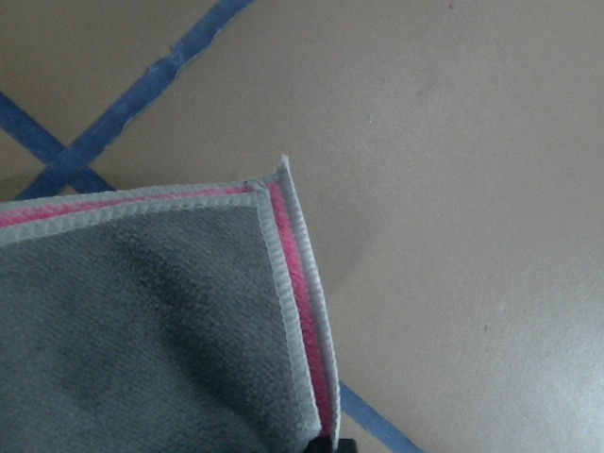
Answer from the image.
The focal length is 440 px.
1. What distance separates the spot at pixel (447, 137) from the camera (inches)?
roughly 9.2 inches
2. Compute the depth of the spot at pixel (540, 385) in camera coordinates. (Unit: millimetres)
roughly 252 millimetres
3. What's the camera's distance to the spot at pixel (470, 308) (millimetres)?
roughly 237 millimetres
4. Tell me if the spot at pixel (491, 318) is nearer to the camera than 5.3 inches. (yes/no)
no
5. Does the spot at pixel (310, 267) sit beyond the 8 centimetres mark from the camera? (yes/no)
yes
